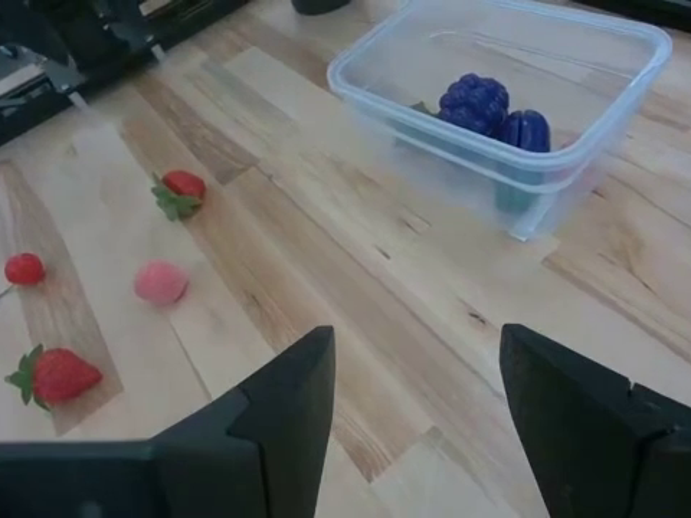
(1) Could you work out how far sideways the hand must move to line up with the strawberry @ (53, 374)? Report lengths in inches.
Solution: Approximately 8.1in to the left.
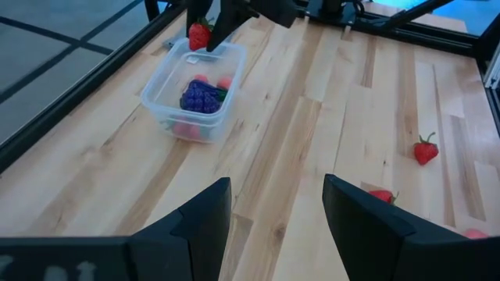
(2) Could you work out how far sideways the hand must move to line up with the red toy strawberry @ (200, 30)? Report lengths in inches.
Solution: Approximately 3.1in to the left.
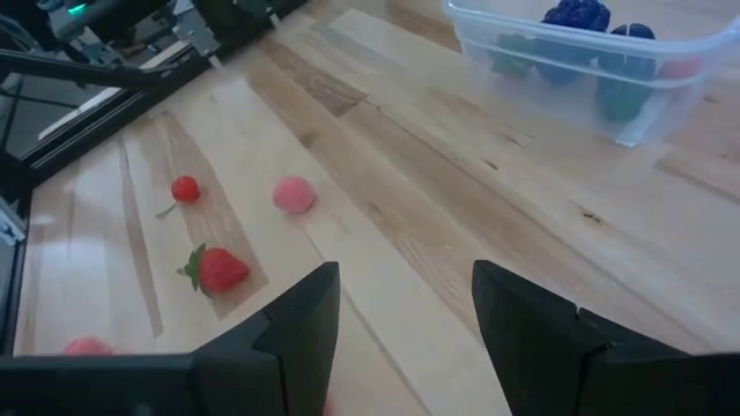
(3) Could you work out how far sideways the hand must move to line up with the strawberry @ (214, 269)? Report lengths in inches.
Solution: Approximately 5.0in to the left.
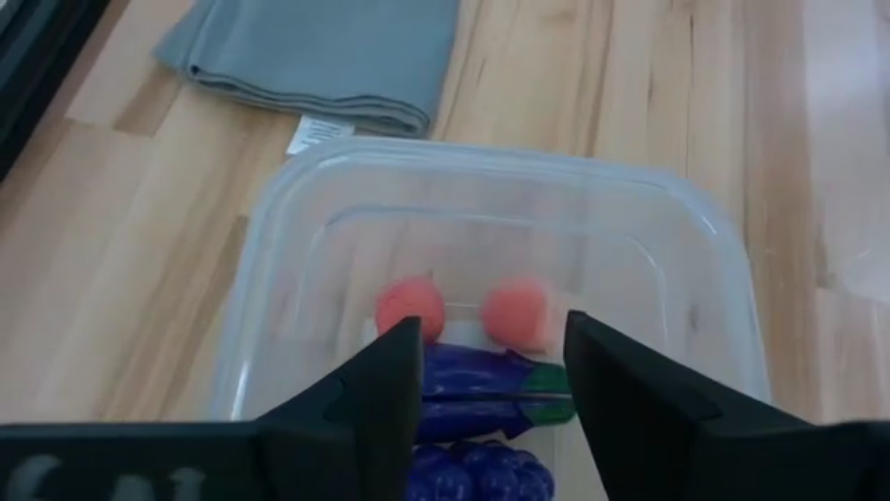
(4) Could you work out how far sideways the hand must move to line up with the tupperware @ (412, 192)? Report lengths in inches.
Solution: Approximately 0.8in to the left.
